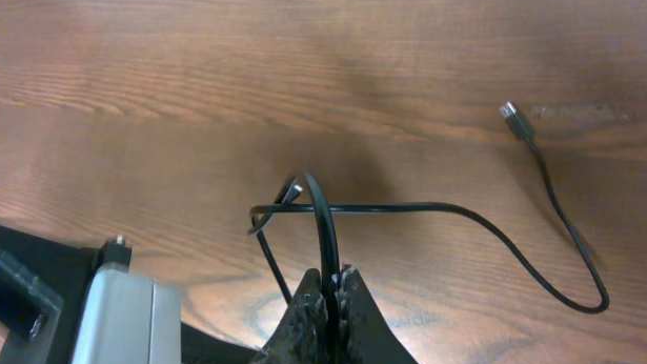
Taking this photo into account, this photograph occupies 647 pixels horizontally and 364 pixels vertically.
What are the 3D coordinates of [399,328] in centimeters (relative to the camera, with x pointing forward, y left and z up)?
(33.7, -7.5, -14.5)

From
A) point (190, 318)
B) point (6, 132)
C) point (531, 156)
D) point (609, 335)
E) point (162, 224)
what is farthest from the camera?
point (6, 132)

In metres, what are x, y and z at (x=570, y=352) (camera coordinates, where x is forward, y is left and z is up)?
(0.294, -0.214, -0.148)

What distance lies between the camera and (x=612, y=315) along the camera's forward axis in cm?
29.3

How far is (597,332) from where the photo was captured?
0.293 meters

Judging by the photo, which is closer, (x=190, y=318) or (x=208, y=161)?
(x=190, y=318)

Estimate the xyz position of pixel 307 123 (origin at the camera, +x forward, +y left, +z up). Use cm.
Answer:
(42.1, 1.9, 7.2)

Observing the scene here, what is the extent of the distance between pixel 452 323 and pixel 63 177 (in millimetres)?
570

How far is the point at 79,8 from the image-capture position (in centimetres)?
61.0

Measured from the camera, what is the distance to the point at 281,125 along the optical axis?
0.430 metres

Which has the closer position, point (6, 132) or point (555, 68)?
point (555, 68)

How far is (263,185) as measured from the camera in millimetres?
416

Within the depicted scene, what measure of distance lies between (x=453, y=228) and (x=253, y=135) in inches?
10.41

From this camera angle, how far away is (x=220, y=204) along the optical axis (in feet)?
1.399

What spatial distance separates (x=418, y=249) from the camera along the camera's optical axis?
1.147 ft

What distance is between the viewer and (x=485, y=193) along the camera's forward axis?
0.345 m

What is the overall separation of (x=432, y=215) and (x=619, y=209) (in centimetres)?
16.4

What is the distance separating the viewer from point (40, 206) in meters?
0.512

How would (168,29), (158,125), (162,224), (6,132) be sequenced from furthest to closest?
1. (6,132)
2. (168,29)
3. (158,125)
4. (162,224)

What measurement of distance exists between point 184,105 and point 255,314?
0.300 metres

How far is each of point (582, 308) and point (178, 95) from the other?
534 mm

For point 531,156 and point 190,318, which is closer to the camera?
point 531,156

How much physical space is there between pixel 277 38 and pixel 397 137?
0.733ft
